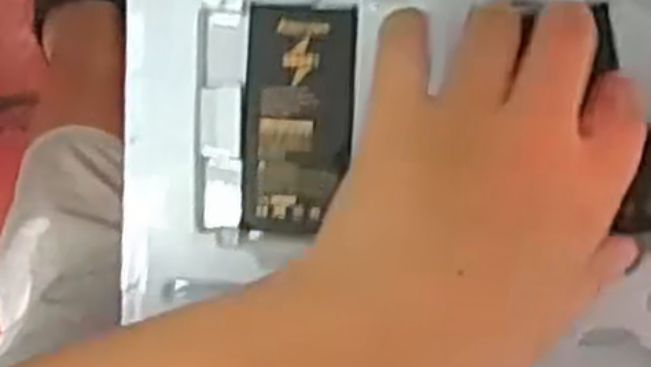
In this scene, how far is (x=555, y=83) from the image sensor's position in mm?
308

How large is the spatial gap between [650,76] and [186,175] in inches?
6.65

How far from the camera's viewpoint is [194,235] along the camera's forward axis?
1.192ft

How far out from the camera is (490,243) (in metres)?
0.288

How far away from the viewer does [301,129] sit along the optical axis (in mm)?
370

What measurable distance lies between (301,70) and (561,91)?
0.325 ft

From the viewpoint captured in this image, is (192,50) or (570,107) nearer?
(570,107)

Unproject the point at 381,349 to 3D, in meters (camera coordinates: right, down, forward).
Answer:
(0.014, 0.043, 0.274)

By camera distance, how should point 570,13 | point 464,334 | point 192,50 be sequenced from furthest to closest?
1. point 192,50
2. point 570,13
3. point 464,334

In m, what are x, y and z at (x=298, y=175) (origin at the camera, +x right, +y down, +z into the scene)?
(-0.010, -0.003, 0.370)

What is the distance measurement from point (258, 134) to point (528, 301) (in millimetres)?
122

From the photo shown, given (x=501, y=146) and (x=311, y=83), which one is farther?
(x=311, y=83)

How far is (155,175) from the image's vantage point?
1.191 ft

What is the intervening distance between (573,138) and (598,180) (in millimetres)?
14

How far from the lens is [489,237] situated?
0.289 meters

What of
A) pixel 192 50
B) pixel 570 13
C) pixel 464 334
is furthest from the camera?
pixel 192 50

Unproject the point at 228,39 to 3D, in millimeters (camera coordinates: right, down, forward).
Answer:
(-34, -51, 368)

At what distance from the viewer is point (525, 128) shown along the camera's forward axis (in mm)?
301

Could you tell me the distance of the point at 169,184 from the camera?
1.191ft

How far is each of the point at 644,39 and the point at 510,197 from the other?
12.1 centimetres

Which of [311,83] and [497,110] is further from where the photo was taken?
[311,83]

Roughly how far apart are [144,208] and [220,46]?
0.206 feet

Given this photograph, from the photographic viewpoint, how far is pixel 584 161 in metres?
0.302
